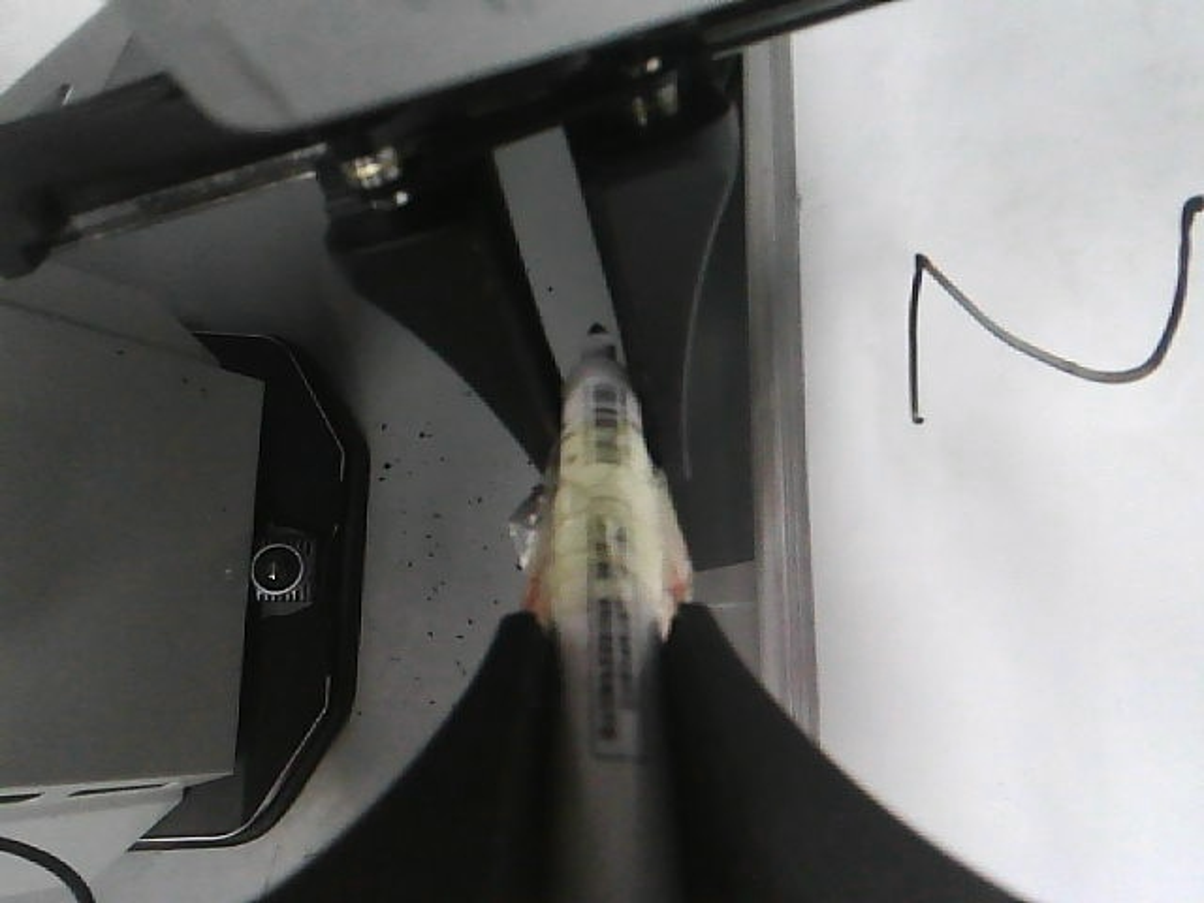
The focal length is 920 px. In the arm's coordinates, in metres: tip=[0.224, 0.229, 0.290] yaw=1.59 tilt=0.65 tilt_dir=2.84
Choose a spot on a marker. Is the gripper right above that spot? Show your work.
Marker: pixel (606, 508)
Where the gripper would land: (615, 681)
Gap right in the image ≈ 0.000 m
Gap up in the image ≈ 0.023 m
Image right, in the arm's axes = (cos(yaw), sin(yaw)) = (cos(1.59), sin(1.59)) = (-0.019, 1.000)
Image up, in the arm's axes = (-sin(yaw), cos(yaw)) = (-1.000, -0.019)
Move = gap right * image right + gap up * image up = 0.000 * (-0.019, 1.000) + 0.023 * (-1.000, -0.019) = (-0.023, 0.000) m
Target = tip + move = (0.224, 0.229) + (-0.023, 0.000) = (0.201, 0.229) m
Distance to move = sqrt((-0.023)^2 + 0.000^2) = 0.023 m
Lined up (within 0.02 m)? 0.023 >= 0.02, so no
